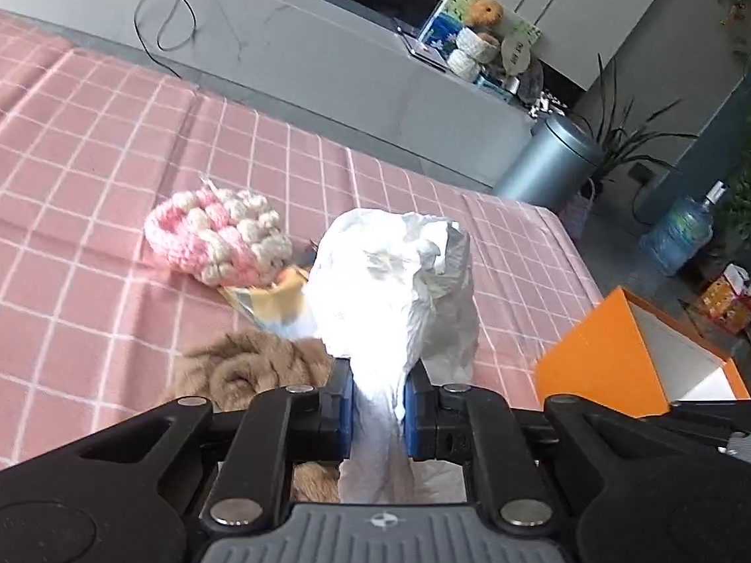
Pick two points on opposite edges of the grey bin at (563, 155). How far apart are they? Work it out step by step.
True size ≈ 23.7 cm
Edges: (522, 150), (578, 190)
Size in the image = √((578 - 522)² + (190 - 150)²) = 69 px
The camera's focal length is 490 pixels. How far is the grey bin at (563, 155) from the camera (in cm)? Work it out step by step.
Distance = focal length × true size / size in the image = 490 × 23.7 / 69 = 168.3 cm
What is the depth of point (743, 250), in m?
2.179
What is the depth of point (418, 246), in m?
0.135
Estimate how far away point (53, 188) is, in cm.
30.9
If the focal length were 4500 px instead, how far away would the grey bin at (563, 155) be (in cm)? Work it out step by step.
Distance = focal length × true size / size in the image = 4500 × 23.7 / 69 = 1545.7 cm
